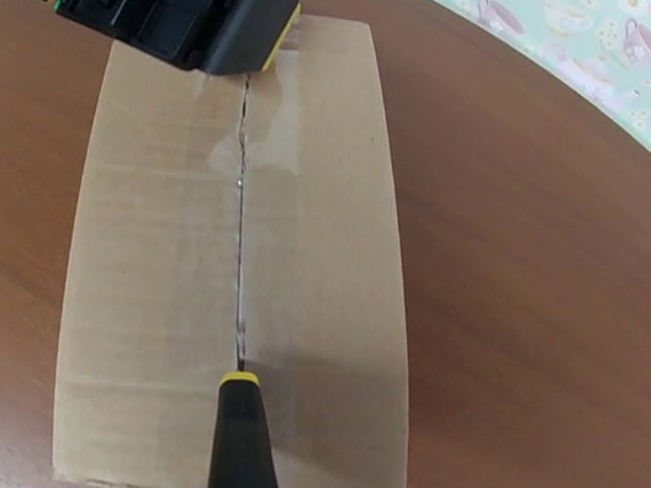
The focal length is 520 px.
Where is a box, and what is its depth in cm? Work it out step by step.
Location: (238, 219)
Edge pixels: (72, 247), (400, 263)
Size in the image = √((400 - 72)² + (263 - 247)²) = 328 px
Actual size ≈ 12.6 cm
Distance = focal length × actual size / size in the image = 520 × 12.6 / 328 = 20.0 cm
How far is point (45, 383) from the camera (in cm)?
32.2
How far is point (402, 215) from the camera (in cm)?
40.2
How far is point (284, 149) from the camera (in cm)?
21.2
